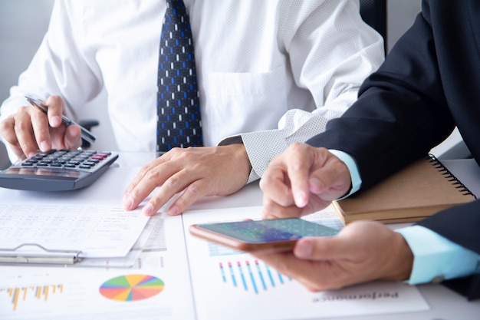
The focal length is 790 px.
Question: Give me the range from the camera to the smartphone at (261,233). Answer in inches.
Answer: 27.6 in

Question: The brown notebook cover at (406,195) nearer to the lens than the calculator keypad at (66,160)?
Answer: yes

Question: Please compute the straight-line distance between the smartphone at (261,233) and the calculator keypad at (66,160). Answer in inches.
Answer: 15.2 in

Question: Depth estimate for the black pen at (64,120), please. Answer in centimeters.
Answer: 111.1 cm

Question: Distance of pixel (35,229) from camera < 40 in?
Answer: yes

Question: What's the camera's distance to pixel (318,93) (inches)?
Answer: 46.4 in

